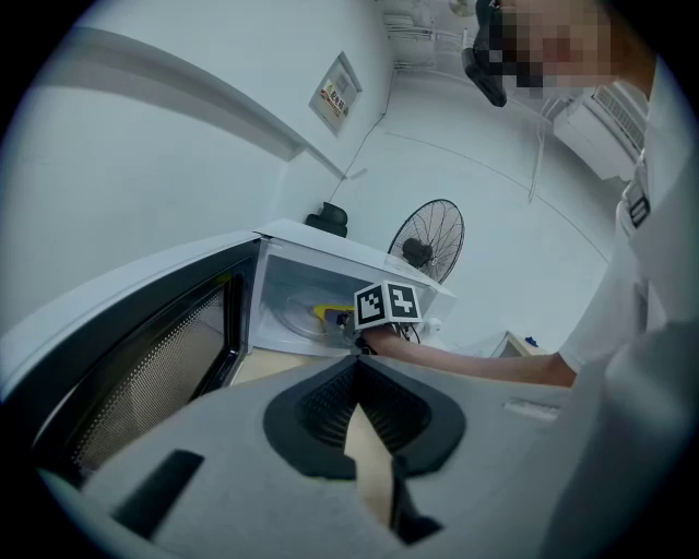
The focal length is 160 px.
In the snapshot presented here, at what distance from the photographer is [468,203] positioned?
124.6 cm

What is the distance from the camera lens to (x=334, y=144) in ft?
3.682

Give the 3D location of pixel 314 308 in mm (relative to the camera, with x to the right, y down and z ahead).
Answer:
(-103, 83, 428)

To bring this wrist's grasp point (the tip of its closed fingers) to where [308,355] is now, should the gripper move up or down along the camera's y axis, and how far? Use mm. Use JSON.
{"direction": "down", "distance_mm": 126}

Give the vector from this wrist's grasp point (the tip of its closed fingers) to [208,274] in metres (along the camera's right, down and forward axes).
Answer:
(-0.135, -0.056, 0.008)

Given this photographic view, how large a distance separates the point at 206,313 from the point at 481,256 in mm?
1772

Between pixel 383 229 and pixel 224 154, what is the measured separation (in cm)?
136.2

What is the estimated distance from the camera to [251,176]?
0.834 metres

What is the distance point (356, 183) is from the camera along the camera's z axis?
5.110 ft

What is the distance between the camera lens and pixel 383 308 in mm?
223

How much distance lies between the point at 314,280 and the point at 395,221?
1205 mm

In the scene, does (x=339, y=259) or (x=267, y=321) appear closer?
(x=339, y=259)

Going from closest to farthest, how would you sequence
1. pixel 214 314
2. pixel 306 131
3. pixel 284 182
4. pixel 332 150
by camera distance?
pixel 214 314, pixel 306 131, pixel 284 182, pixel 332 150

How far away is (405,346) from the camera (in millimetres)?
236

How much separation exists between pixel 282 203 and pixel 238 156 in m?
0.453

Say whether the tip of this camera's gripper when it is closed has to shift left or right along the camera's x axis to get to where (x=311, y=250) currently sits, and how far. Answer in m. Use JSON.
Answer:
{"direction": "left", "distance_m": 0.073}

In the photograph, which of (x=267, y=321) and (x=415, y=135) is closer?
(x=267, y=321)

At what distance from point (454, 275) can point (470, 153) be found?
1189mm

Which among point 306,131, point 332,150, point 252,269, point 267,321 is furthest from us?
point 332,150

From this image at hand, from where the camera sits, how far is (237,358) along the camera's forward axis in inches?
9.04

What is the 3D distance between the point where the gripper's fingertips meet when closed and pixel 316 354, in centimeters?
28.2

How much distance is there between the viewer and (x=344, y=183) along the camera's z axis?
1587 millimetres

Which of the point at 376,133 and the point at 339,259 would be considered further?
the point at 376,133

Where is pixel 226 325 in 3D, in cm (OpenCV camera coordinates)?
(-18.8, 7.3, 20.7)

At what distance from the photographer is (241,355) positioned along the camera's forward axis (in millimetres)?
254

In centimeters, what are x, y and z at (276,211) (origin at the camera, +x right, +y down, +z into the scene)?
(-55.9, -48.8, 110.7)

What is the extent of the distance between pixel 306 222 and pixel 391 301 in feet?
4.305
